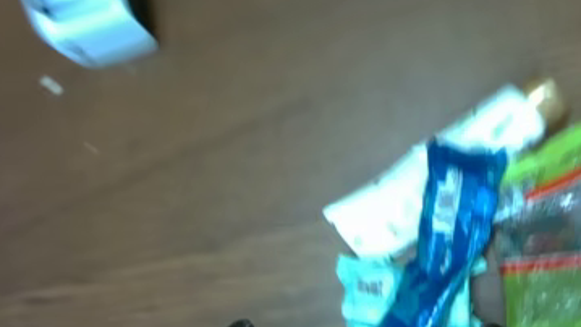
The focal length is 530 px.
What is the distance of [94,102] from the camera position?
22.52 inches

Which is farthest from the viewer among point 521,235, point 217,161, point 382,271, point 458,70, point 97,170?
point 97,170

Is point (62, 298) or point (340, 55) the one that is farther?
point (62, 298)

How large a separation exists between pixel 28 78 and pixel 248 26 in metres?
0.254

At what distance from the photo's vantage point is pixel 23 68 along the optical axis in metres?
0.608

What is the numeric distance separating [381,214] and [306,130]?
116 mm

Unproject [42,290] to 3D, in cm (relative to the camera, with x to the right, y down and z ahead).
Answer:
(-24.2, 12.6, 55.8)

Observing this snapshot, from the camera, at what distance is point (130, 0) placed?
519 mm

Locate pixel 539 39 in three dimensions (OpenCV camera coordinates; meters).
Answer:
(0.218, -0.109, 0.434)

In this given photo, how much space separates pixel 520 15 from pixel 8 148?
0.535m

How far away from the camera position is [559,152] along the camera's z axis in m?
0.372

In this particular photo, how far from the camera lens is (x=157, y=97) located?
21.61 inches

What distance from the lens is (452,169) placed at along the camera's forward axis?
379 millimetres

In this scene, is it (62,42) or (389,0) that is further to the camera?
(62,42)

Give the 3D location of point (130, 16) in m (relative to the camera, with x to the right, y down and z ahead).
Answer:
(-0.145, -0.135, 0.506)

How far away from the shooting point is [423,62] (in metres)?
0.465

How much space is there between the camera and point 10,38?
24.40 inches

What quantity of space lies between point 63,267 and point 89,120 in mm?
150

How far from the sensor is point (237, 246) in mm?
497

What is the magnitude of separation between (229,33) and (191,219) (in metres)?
0.186

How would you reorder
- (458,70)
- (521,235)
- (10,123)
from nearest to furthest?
(521,235)
(458,70)
(10,123)

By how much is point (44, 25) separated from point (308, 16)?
0.805 ft
